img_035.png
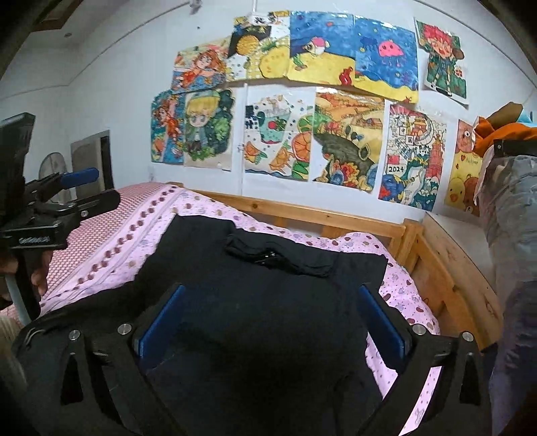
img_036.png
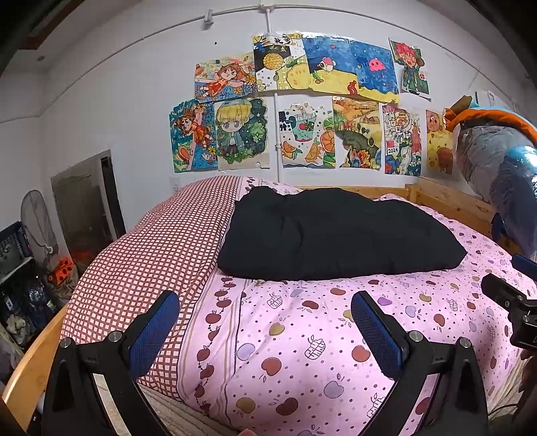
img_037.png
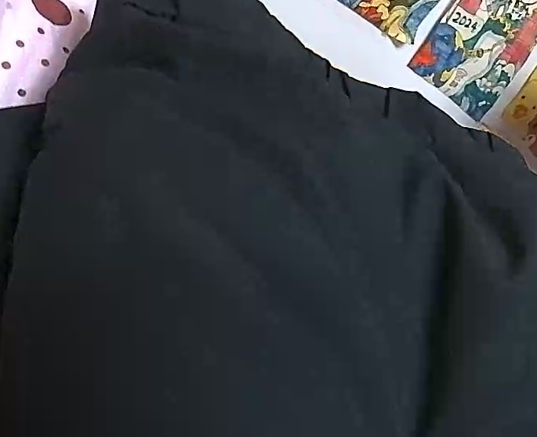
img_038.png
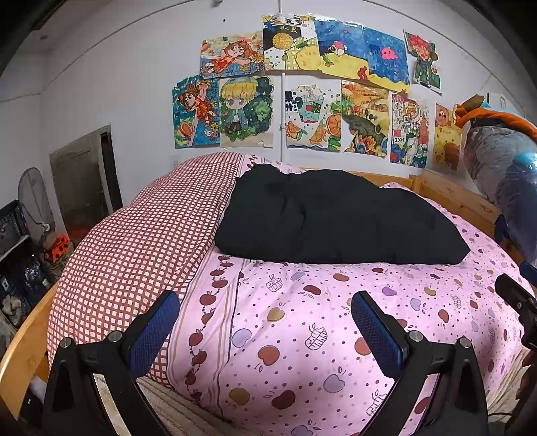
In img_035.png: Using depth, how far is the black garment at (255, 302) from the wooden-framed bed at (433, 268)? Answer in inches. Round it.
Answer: approx 21 in
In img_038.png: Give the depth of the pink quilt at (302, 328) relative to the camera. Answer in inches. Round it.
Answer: Looks like 7 in.
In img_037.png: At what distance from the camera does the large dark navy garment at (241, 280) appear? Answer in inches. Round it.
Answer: Its depth is about 4 in.
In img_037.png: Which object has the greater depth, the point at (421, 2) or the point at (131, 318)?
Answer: It's the point at (421, 2).
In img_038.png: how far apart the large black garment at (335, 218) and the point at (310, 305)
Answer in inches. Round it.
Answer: About 7 in apart.
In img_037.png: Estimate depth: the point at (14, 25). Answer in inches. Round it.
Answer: Somewhere near 6 in.
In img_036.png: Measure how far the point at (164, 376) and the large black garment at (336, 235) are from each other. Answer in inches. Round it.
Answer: Just about 13 in.
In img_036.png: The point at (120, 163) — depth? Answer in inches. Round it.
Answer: I'd estimate 39 in.
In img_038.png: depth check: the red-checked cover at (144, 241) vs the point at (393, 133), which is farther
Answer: The point at (393, 133) is further away.
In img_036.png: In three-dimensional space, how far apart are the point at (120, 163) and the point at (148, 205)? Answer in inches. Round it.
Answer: They're about 13 in apart.
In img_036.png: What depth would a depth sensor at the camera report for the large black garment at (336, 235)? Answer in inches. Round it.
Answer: Around 13 in.
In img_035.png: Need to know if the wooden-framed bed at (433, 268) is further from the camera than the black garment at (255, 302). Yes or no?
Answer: yes
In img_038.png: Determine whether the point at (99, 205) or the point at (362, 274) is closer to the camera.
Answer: the point at (362, 274)
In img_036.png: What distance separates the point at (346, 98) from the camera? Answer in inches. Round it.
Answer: That's 31 in.
